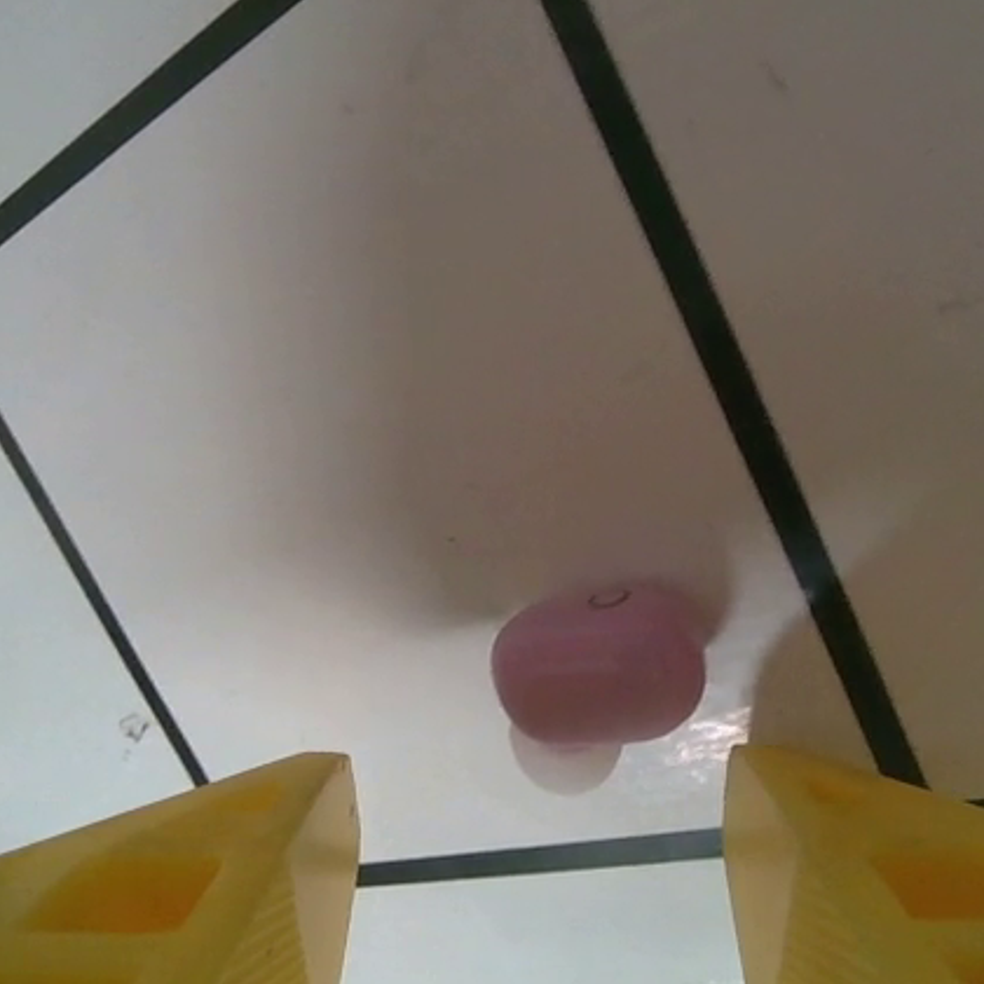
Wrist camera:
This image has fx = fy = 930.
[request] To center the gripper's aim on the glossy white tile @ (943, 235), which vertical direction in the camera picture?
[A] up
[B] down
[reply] [A] up
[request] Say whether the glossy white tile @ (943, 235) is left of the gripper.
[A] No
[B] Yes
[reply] [A] No
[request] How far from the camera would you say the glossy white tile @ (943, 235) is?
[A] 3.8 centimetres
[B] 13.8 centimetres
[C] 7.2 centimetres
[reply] [C] 7.2 centimetres
